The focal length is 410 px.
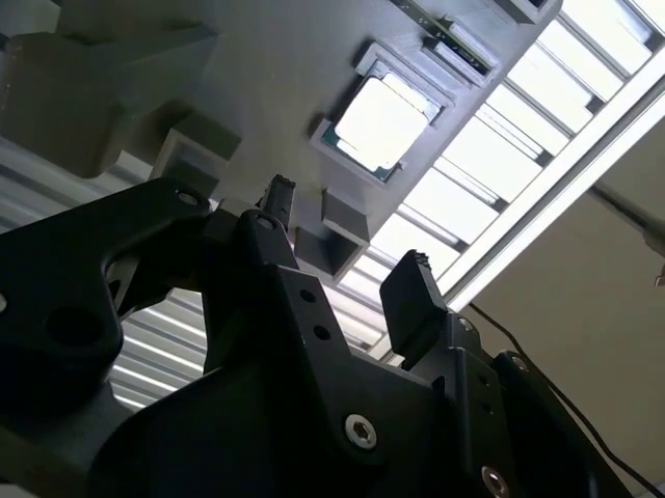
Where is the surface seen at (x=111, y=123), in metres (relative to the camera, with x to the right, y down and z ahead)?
(-0.058, -0.033, 0.108)

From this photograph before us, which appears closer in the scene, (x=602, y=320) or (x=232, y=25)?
(x=232, y=25)

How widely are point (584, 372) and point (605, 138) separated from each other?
5.277 ft

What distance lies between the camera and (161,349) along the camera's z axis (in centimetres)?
34.8

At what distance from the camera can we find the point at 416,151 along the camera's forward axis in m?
0.25

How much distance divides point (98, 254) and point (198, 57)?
0.16 m

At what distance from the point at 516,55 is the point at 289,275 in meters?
0.21

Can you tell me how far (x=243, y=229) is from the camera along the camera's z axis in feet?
0.35

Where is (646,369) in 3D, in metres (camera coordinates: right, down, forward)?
(1.191, 0.461, 1.537)

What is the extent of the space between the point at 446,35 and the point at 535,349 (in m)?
1.53

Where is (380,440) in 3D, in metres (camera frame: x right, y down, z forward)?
(0.008, 0.030, 0.063)

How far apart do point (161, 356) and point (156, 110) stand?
21.2cm

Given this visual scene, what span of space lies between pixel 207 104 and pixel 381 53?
0.336 ft

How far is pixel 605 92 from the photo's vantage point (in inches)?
9.57

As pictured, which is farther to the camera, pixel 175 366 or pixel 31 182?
pixel 175 366

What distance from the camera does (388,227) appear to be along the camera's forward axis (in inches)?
11.37

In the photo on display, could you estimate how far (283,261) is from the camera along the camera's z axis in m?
0.10

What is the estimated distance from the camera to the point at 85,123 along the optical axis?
4.19 inches

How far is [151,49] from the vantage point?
141 millimetres

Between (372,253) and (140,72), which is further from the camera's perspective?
(372,253)

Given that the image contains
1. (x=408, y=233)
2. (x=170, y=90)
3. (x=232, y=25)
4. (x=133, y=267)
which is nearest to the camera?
(x=133, y=267)

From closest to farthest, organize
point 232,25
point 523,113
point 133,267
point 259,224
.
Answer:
point 133,267 → point 259,224 → point 232,25 → point 523,113

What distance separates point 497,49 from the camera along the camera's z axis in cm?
22.0
